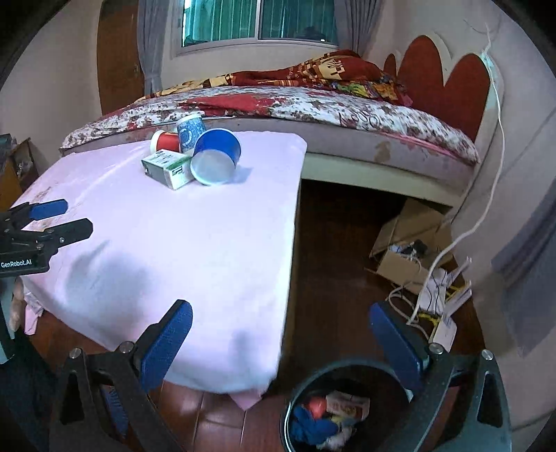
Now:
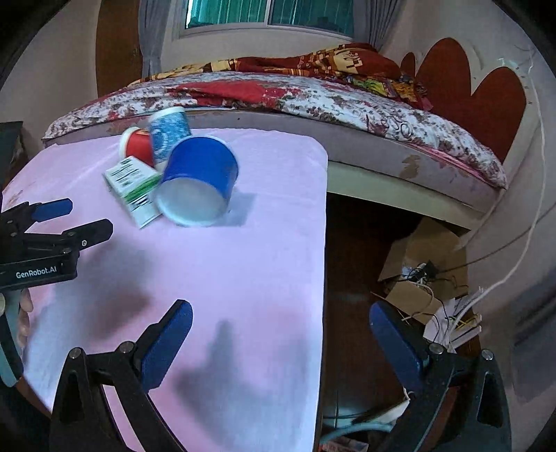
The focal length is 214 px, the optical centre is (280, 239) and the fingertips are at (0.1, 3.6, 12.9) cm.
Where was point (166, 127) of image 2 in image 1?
[191, 127]
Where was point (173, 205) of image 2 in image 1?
[201, 171]
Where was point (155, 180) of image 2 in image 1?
[187, 158]
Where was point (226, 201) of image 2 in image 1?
[234, 168]
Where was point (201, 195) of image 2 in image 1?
[219, 163]
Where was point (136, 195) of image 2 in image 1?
[174, 167]
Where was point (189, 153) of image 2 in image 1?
[211, 138]
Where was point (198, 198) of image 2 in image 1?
[217, 165]
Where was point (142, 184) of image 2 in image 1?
[178, 161]
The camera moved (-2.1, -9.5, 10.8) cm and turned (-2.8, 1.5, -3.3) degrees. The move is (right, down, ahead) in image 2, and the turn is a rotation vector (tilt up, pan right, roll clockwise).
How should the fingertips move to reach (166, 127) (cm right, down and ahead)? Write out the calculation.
In image 1: (191, 127)
Lens distortion: too large to triangulate
Estimated depth: about 21.2 cm
Right of the camera: about -14.1 cm
Down from the camera: about -13.9 cm
From the fingertips = (right, down, depth) - fingertips = (-14.1, -13.9, 21.2) - (0.1, 3.6, 12.9) = (-14.2, -17.5, 8.3) cm
Between the fingers? no
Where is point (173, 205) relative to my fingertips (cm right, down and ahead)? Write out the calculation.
In image 1: (201, 171)
Lens distortion: too large to triangulate
Estimated depth: about 18.1 cm
Right of the camera: about -9.9 cm
Down from the camera: about -3.2 cm
From the fingertips = (right, down, depth) - fingertips = (-9.9, -3.2, 18.1) - (0.1, 3.6, 12.9) = (-10.0, -6.8, 5.2) cm
Between the fingers? no
